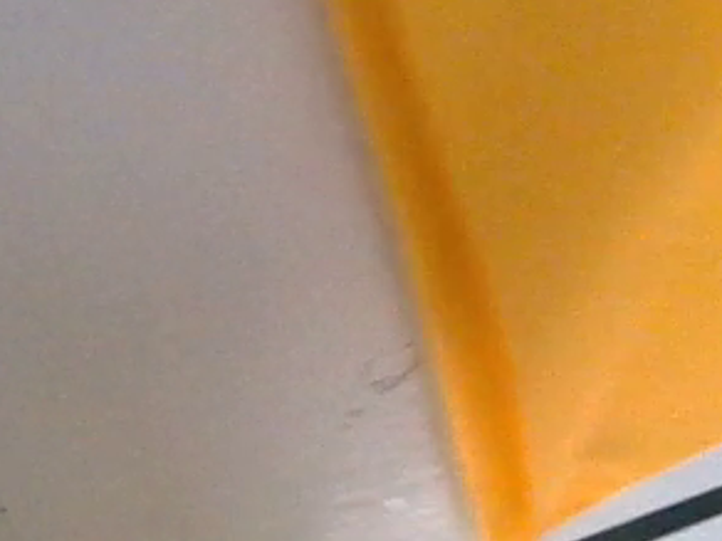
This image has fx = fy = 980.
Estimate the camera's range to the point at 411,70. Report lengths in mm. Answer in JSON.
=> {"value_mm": 99}
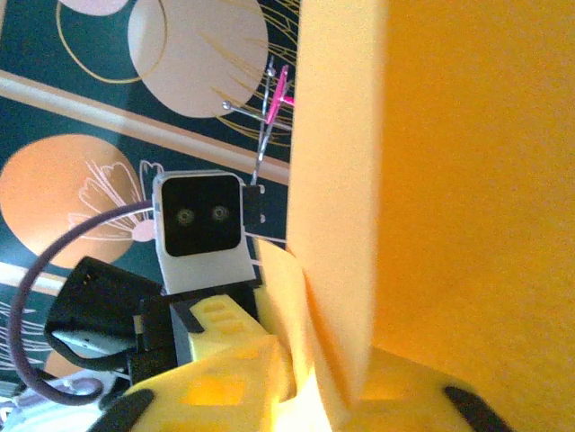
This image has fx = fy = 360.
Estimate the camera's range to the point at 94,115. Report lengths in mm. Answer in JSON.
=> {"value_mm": 660}
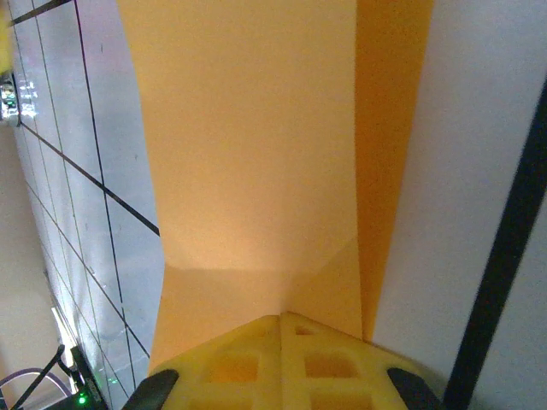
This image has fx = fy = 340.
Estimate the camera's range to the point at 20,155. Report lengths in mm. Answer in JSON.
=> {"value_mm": 490}
